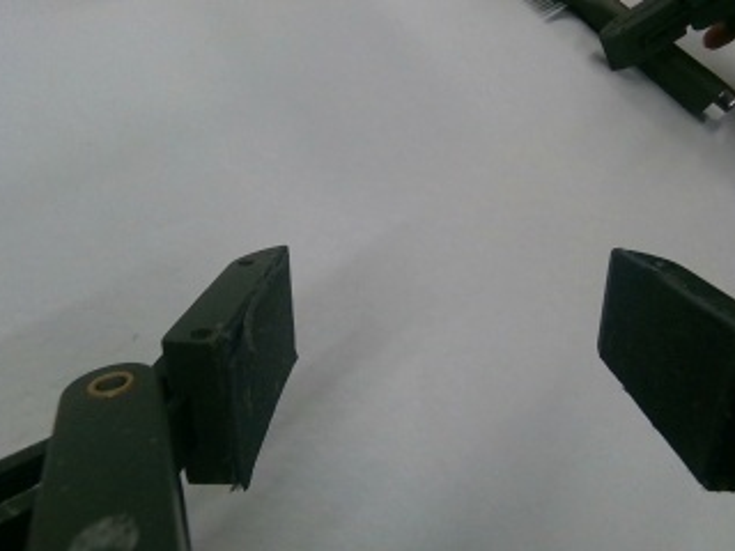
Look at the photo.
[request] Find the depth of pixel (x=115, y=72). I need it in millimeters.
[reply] 177 millimeters
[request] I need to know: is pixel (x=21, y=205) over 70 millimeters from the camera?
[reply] yep
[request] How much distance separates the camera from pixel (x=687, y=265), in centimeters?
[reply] 22.2 centimeters
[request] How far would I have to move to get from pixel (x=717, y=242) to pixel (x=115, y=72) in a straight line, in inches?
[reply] 10.8 inches
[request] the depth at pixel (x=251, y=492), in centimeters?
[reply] 12.9 centimeters
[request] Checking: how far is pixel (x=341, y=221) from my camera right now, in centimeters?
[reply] 17.6 centimeters
